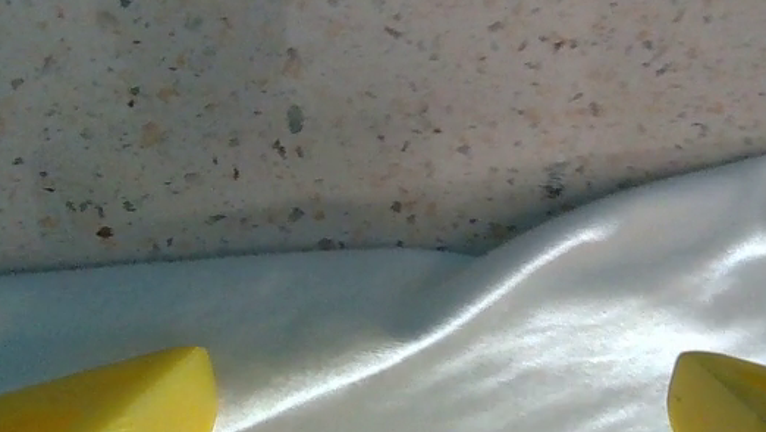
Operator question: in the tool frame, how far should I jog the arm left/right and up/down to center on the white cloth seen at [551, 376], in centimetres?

right by 3.0 centimetres, down by 4.6 centimetres

